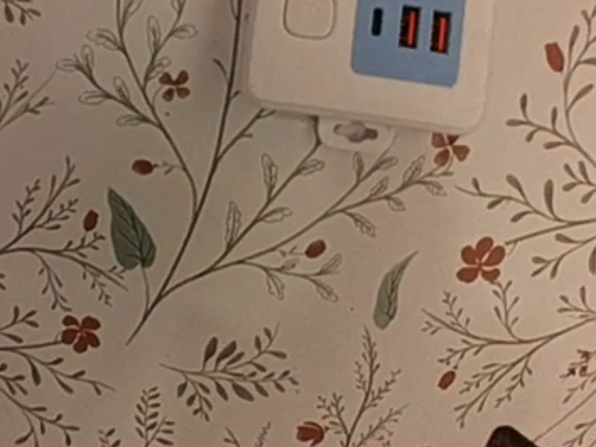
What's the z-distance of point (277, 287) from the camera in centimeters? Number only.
21.9
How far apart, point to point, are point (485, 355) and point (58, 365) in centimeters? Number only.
17.9
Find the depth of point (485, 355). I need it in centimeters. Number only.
22.3
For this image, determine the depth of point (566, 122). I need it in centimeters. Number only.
20.3
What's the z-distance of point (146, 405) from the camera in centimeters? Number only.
23.2
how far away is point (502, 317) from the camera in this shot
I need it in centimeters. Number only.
22.0
